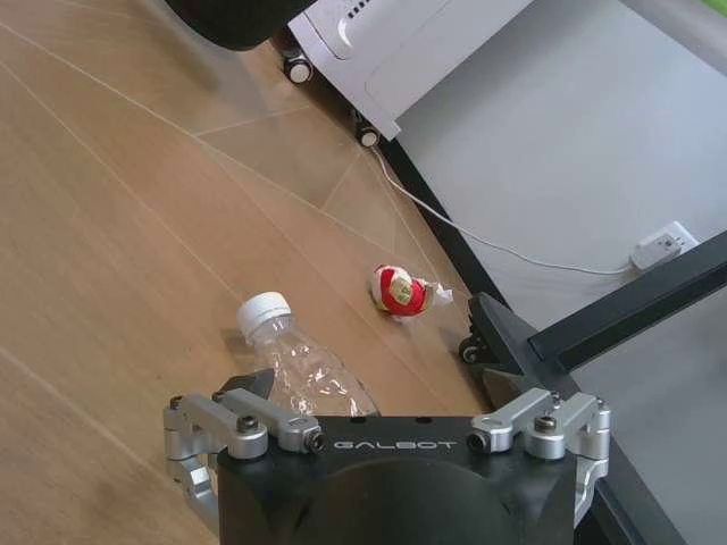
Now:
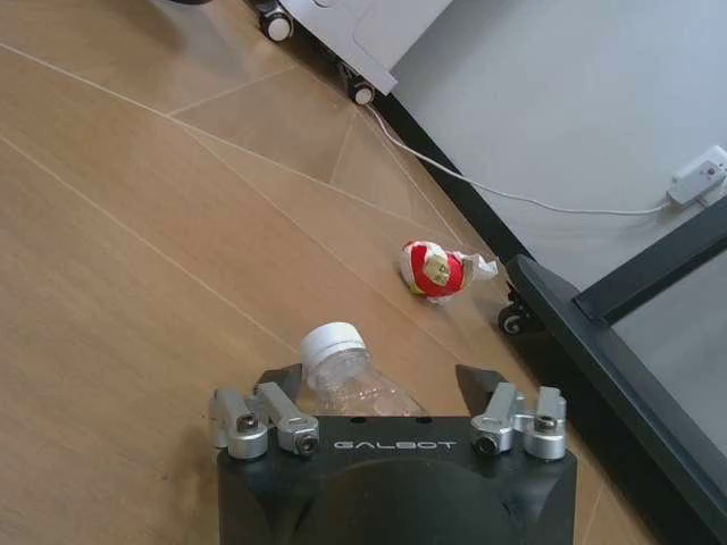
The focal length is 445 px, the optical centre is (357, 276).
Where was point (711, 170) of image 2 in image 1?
[668, 242]
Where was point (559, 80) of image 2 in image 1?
[546, 147]
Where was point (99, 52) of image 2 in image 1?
[148, 81]
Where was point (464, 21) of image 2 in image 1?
[468, 84]
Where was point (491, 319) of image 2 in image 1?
[452, 347]
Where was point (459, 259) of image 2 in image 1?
[422, 285]
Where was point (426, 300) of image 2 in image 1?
[391, 317]
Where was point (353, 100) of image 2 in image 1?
[360, 142]
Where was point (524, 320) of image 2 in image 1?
[480, 351]
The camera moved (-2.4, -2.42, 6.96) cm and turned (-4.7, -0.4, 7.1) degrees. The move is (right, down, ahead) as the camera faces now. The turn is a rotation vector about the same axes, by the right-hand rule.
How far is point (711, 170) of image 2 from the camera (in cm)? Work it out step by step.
Match in image 1: (668, 242)
Lens distortion: small
With the camera's turn undone = (668, 242) rotated by (4.7, 0.4, -7.1) degrees = (668, 166)
Disparity in x = 668 - 711 = -43 px
Pixels from centre = 668 - 357 = 311 px
Depth = (focal length · move right - pixels from centre · move ahead) / disparity = (445 · (-2.4) - 311 · 6.96) / (-43) = (-1068 - 2164.56) / (-43) = -3232.56 / (-43) = 75.2 cm
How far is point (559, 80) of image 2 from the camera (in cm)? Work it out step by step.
Match in image 1: (546, 147)
Lens distortion: small
With the camera's turn undone = (546, 147) rotated by (4.7, 0.4, -7.1) degrees = (535, 82)
Disparity in x = 535 - 559 = -24 px
Pixels from centre = 535 - 357 = 178 px
Depth = (focal length · move right - pixels from centre · move ahead) / disparity = (445 · (-2.4) - 178 · 6.96) / (-24) = (-1068 - 1238.88) / (-24) = -2306.88 / (-24) = 96.1 cm
